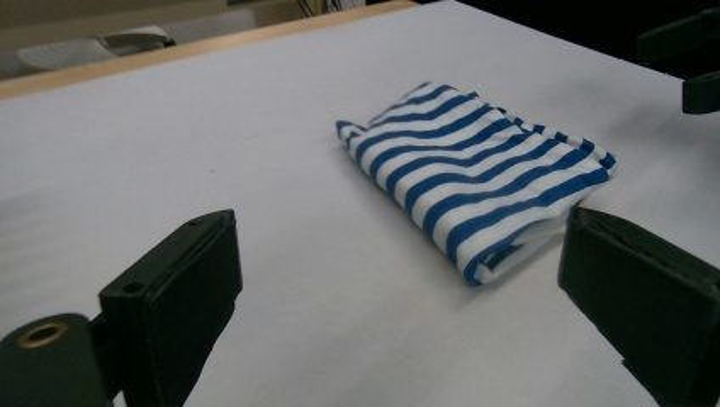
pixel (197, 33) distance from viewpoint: 191 centimeters
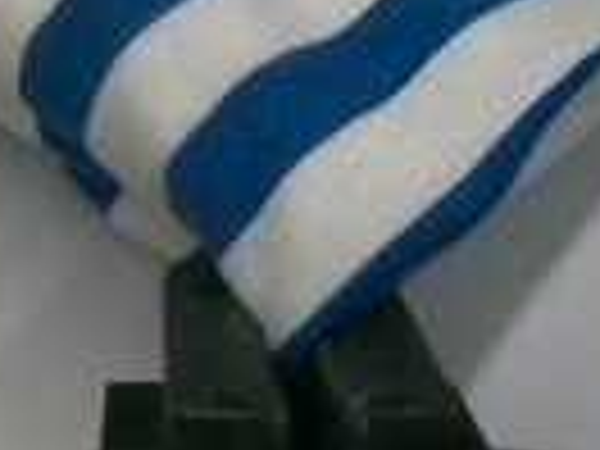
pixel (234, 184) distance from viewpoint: 9 centimeters
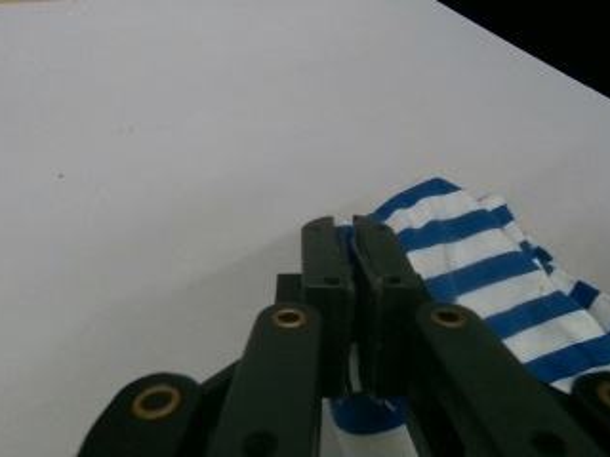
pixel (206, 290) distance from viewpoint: 18 centimeters
